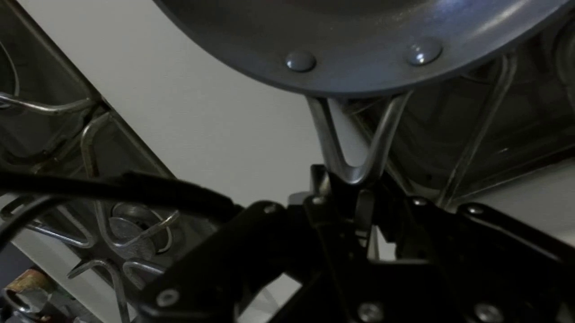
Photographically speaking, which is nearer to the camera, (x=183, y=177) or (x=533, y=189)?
(x=533, y=189)

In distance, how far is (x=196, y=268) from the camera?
0.297 feet

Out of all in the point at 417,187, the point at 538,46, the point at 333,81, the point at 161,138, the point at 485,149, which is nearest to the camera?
the point at 333,81

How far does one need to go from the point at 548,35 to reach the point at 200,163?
0.26 m

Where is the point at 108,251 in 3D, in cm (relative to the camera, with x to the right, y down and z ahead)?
(-18.9, 9.3, 34.2)

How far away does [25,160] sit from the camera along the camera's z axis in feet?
1.04

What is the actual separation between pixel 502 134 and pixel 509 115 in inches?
0.52

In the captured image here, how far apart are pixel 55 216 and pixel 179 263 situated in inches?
13.22

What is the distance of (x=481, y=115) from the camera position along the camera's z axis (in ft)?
0.67

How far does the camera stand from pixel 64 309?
0.77 metres

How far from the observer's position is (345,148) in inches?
9.76

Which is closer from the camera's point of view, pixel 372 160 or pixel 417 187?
pixel 372 160

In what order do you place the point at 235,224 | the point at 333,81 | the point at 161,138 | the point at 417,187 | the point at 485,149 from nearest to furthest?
the point at 235,224 < the point at 333,81 < the point at 485,149 < the point at 417,187 < the point at 161,138

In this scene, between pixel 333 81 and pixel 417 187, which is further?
pixel 417 187

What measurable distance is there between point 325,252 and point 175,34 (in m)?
0.21

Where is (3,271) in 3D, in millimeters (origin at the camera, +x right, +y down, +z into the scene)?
(-633, 241, 730)

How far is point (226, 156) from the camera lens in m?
0.28

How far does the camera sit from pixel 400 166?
24.5 cm

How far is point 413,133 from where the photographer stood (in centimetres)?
22.9

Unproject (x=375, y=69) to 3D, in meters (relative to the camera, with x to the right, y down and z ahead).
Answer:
(0.035, -0.038, 0.135)

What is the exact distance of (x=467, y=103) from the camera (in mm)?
208

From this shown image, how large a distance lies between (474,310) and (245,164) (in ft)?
0.74

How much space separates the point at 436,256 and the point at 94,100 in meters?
0.29
